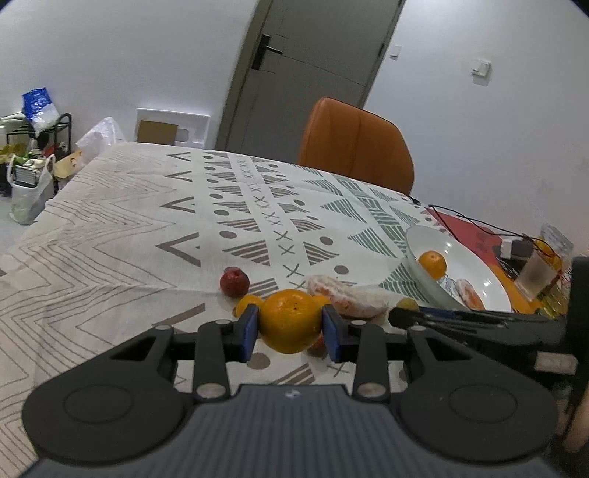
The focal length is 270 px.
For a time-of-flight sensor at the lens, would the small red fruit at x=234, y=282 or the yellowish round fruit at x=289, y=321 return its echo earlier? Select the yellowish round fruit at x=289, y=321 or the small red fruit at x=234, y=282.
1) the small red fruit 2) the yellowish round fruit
2
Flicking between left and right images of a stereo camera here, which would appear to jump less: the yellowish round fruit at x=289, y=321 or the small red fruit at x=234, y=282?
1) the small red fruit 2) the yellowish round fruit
1
